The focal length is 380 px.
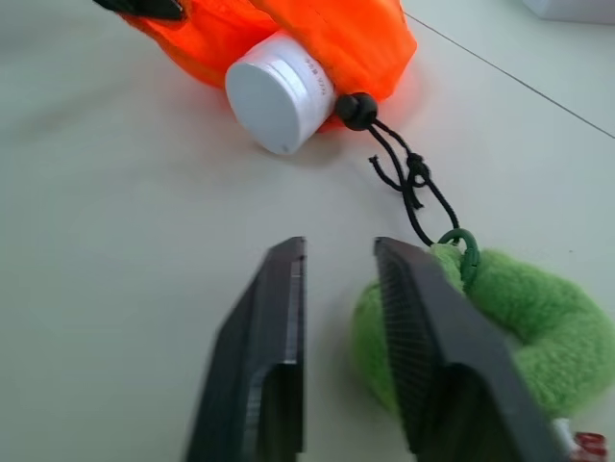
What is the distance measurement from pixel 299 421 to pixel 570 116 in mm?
243

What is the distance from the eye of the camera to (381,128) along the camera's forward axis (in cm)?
18.5

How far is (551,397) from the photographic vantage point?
98 millimetres

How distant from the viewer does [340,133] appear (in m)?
0.189

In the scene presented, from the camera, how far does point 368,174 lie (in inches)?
6.71

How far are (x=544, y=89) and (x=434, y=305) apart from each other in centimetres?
24.4

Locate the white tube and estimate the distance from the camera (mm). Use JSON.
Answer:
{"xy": [281, 90], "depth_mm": 154}

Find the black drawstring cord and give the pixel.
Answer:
[409, 178]

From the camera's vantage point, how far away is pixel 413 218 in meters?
0.148

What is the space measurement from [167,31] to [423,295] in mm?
159

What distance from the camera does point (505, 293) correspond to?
124 millimetres

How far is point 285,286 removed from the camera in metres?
0.073

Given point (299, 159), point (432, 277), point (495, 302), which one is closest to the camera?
point (432, 277)

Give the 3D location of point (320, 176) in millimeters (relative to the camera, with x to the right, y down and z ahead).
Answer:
(8, -24, 169)

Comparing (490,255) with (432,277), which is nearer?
(432,277)

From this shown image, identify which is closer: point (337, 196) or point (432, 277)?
point (432, 277)

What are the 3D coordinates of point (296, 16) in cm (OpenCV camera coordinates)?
(-0.3, -9.1, 15.9)

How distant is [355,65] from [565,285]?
0.393 feet

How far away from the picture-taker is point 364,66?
17.3cm
